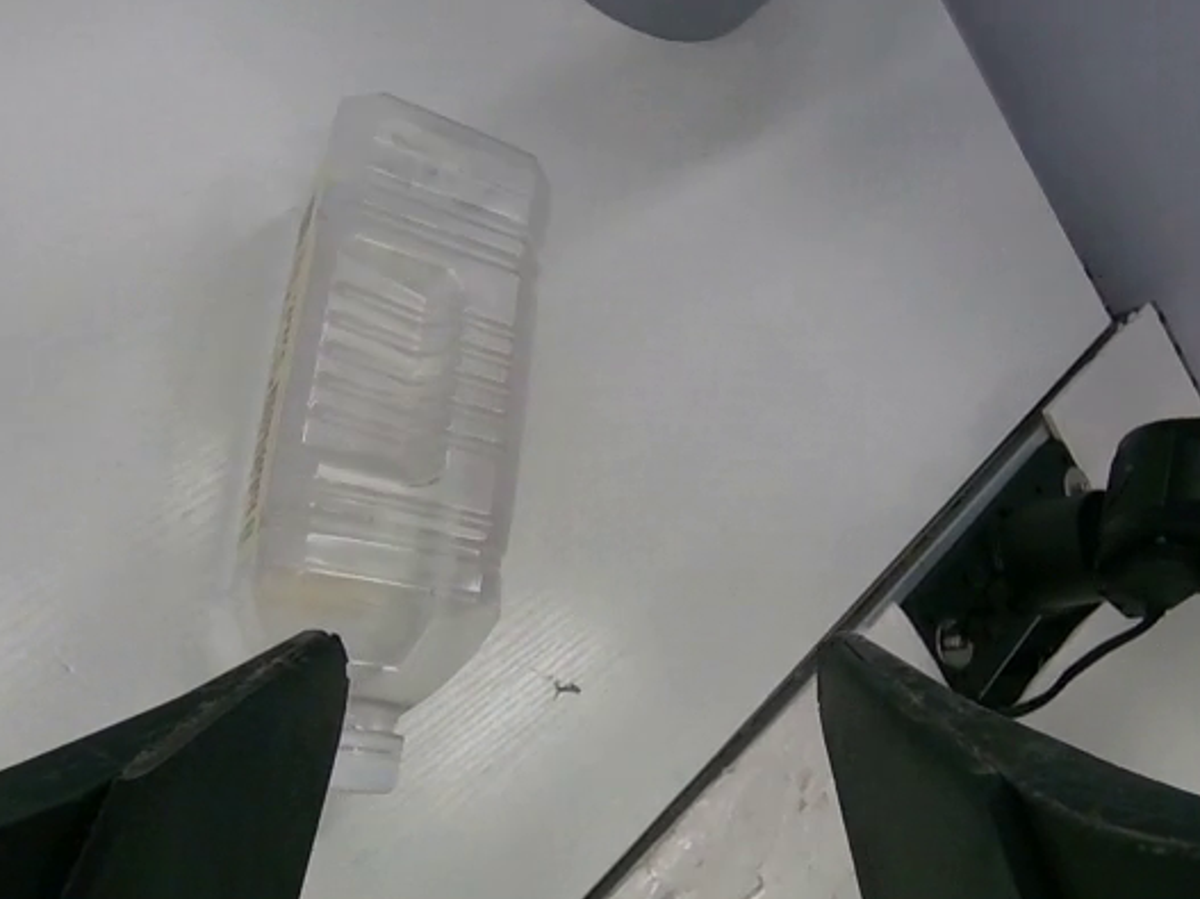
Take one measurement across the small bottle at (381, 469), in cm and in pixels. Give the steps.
Actual size ≈ 22.6 cm
Opposite edges: (340, 788), (428, 111)
Apparent size = sqrt((428 - 340)^2 + (788 - 111)^2) = 683 px
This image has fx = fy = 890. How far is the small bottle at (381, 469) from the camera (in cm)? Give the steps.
Depth = focal length * actual size / apparent size = 890 * 22.6 / 683 = 29.4 cm
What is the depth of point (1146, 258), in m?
0.671
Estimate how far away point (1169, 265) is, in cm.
66.3
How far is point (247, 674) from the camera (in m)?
0.118
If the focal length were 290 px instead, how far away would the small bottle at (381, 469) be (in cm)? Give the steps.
Depth = focal length * actual size / apparent size = 290 * 22.6 / 683 = 9.6 cm
